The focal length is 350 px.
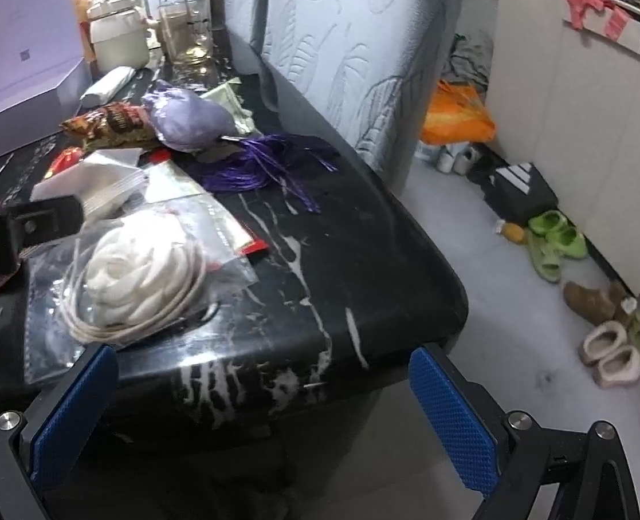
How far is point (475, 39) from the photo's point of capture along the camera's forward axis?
1614 mm

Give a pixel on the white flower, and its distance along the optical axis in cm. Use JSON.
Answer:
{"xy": [140, 274], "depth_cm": 14.5}

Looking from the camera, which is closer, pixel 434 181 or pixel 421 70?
pixel 421 70

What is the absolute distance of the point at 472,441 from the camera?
0.234 ft

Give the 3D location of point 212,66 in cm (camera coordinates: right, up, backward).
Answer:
(-15.3, 29.3, -45.7)

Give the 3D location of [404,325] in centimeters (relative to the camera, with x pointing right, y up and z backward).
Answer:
(3.9, -3.0, -15.7)

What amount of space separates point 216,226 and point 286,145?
0.284 feet

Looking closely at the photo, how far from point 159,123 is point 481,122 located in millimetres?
1474

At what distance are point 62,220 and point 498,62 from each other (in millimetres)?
1814

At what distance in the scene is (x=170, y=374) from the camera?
5.27 inches

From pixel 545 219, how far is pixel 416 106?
51.40 inches

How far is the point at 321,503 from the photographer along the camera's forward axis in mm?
651

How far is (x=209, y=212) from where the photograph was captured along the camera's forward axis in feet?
0.63

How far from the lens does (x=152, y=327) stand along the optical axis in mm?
141

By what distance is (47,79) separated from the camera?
412 mm

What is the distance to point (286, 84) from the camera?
0.38 metres

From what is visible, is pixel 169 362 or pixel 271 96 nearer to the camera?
pixel 169 362

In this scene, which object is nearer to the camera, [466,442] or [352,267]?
[466,442]
